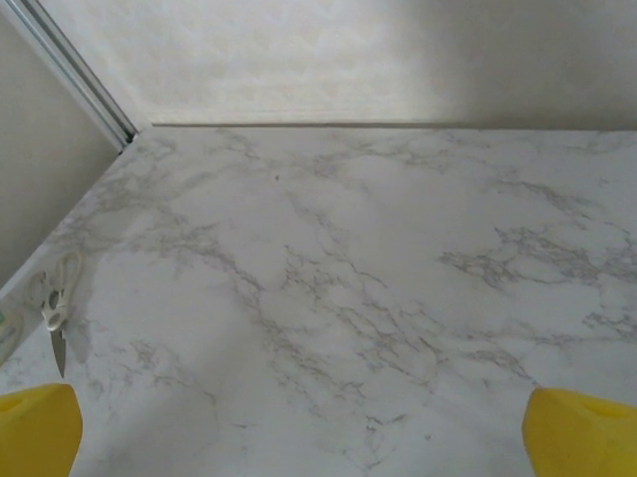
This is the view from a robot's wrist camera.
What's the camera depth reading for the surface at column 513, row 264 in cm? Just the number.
36.5
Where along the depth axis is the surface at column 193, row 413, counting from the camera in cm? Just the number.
37.5
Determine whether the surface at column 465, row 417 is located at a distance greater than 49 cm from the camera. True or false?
False
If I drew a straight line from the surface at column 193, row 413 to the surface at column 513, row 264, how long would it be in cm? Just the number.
28.9
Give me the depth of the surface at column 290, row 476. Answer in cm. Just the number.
31.7
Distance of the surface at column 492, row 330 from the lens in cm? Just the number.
33.7
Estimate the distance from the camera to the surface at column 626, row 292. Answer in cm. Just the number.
32.2
